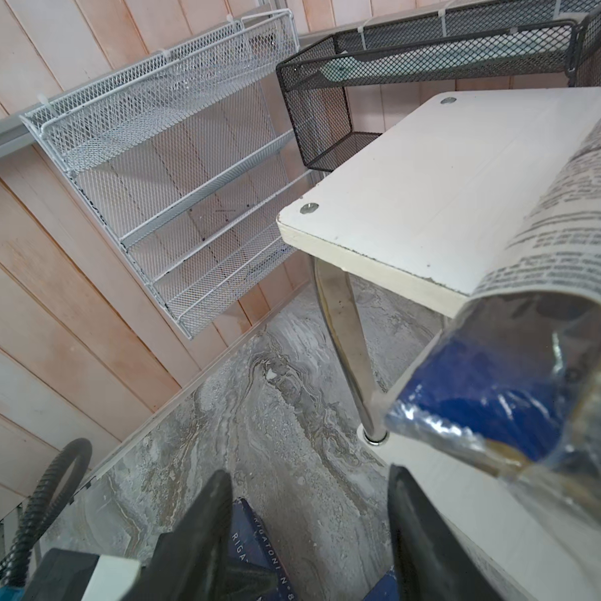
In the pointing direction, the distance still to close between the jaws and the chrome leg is 16.3 centimetres.
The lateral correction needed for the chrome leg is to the right.
